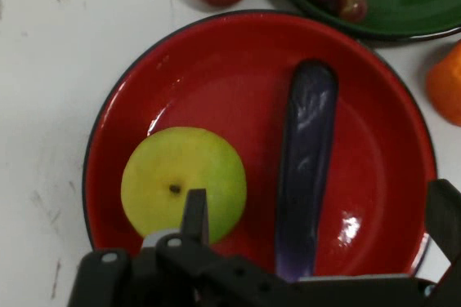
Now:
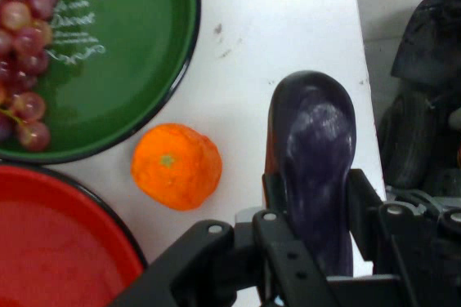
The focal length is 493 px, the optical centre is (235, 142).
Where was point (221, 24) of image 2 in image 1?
out of view
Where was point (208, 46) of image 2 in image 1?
out of view
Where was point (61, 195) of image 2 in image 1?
[363, 69]
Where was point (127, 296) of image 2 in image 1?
on the gripper
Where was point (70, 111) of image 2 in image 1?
[377, 1]
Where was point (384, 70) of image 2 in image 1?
out of view
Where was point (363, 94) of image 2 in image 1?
out of view
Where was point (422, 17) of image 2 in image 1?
out of view
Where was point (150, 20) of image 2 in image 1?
out of view
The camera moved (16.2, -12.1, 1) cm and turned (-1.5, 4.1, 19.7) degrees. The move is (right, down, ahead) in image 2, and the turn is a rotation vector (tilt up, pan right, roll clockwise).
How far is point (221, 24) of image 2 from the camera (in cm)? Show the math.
Same point in image 1: out of view, so can't triangulate
Estimated depth ≈ 38.0 cm
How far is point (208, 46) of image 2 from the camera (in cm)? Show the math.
Same point in image 1: out of view, so can't triangulate
Estimated depth ≈ 37.8 cm
